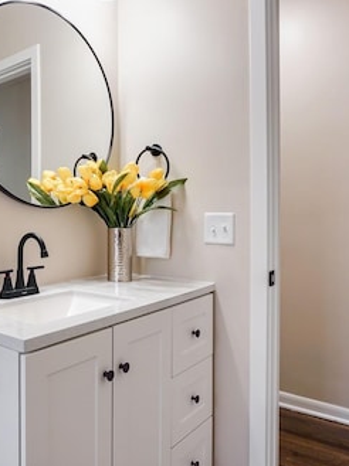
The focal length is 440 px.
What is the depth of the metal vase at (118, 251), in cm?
171.5
